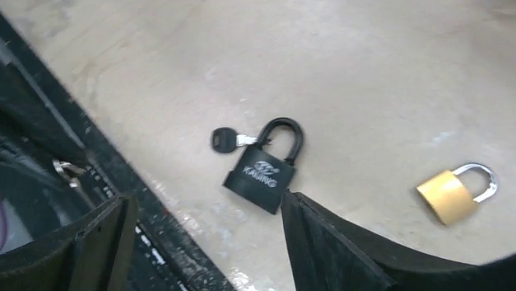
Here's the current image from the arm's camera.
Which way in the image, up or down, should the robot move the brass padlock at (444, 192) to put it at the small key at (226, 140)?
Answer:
up
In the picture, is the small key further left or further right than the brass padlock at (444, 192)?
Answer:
left
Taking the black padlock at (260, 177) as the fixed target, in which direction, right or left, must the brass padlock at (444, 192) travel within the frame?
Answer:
left
